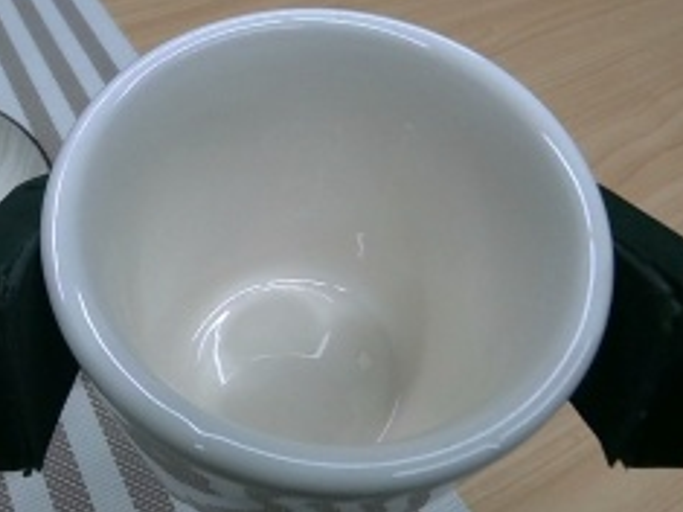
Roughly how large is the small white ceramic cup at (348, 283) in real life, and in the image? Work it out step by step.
True size ≈ 6.8 cm
Edges: (177, 37), (476, 467)
Size in the image = sqrt((476 - 177)^2 + (467 - 37)^2) = 524 px
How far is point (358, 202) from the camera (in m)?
0.112
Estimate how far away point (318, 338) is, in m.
0.119
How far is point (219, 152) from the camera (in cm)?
10.3
